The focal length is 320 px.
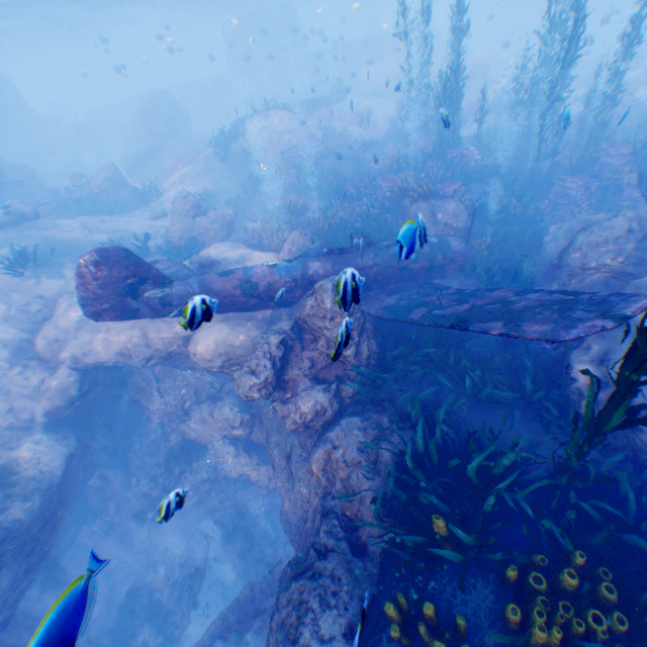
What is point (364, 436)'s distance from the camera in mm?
6621

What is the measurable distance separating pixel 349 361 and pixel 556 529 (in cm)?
444

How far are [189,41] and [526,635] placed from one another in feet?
336

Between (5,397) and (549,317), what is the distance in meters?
14.5

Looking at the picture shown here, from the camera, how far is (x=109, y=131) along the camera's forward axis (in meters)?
42.1

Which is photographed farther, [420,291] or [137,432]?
[137,432]

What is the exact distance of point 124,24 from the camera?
40.9 metres

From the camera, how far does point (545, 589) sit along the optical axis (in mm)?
3799

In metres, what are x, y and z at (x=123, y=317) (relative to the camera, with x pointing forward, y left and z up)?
(7.94, 4.90, 0.14)

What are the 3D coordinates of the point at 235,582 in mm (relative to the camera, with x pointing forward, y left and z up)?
(19484, 5328, -15618)

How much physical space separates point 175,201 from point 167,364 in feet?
27.3

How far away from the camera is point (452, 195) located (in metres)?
12.8

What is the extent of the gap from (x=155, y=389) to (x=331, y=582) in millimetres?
9075

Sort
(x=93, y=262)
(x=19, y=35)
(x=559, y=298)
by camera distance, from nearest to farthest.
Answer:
1. (x=559, y=298)
2. (x=93, y=262)
3. (x=19, y=35)

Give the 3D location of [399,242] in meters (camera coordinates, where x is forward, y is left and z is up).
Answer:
(3.09, -0.73, 0.78)

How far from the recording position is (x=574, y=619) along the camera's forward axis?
339 cm

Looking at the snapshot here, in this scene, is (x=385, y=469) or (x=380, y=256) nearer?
(x=385, y=469)

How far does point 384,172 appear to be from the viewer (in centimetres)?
1616

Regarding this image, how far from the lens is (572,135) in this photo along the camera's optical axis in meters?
17.9

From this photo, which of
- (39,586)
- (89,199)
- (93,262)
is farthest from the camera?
(89,199)

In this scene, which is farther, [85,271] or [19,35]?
[19,35]

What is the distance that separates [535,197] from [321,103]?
20521 millimetres

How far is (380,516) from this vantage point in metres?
5.28
